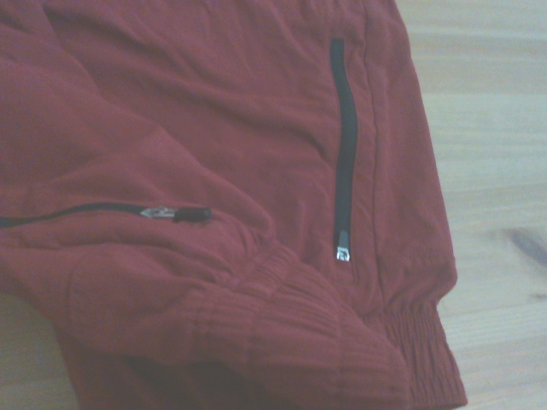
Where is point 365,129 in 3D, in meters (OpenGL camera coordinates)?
(0.065, 0.053, -0.365)

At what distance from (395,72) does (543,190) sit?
6.17 inches

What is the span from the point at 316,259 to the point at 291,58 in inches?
5.84

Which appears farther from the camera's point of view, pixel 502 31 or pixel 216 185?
pixel 502 31

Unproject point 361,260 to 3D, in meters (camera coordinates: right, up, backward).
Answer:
(0.056, -0.036, -0.331)

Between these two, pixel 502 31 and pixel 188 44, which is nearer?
pixel 188 44

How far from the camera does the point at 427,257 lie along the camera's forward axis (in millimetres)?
340

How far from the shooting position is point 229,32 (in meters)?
0.368

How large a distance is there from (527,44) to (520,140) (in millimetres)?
111

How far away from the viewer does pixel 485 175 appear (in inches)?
16.29

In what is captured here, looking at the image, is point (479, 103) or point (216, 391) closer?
point (216, 391)

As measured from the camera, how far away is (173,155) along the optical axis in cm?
29.9

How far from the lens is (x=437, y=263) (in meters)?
0.340

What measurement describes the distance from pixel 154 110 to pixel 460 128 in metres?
0.246

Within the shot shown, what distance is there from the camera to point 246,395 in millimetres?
272

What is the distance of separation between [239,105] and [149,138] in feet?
0.242

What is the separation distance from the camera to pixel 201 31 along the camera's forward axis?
36.2 centimetres

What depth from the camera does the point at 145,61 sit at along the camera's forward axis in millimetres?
337

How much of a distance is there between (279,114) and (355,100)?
62 mm

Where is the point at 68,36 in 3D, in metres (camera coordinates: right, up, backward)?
(-0.129, 0.107, -0.331)

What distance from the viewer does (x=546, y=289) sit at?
387 millimetres
